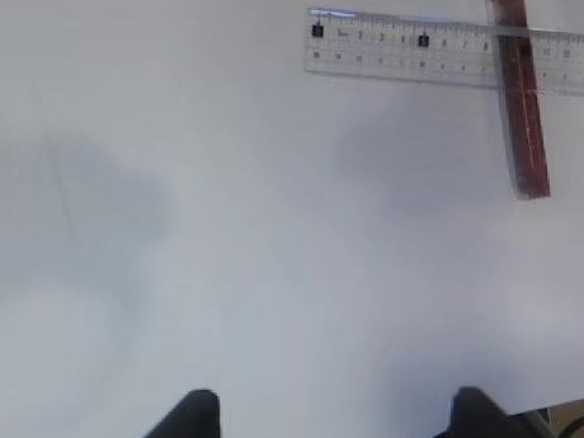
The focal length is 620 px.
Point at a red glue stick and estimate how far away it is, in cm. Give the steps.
Location: (521, 104)
Endpoints: (500, 93), (536, 88)
Span in the image = √((536 − 500)² + (93 − 88)²) = 36 px
Actual span ≈ 1.7 cm
Depth = focal length × actual span / span in the image = 620 × 1.7 / 36 = 29.3 cm
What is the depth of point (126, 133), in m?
0.277
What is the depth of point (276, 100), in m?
0.291
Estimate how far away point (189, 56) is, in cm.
28.1
